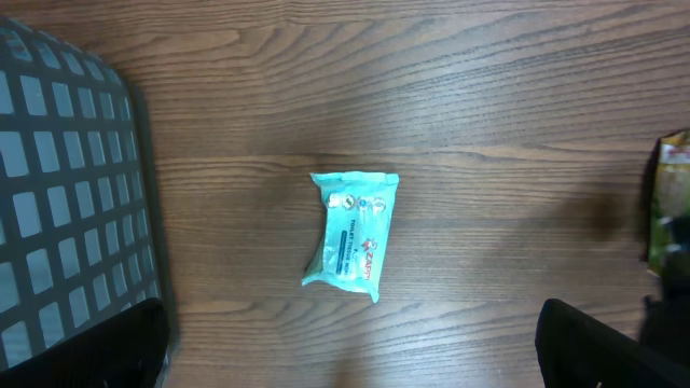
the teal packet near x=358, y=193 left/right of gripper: right
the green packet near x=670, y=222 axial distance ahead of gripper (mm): 210
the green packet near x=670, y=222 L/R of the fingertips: right
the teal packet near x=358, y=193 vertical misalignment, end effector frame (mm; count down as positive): 77
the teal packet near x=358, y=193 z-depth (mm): 343
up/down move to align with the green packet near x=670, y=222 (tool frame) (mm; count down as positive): 94
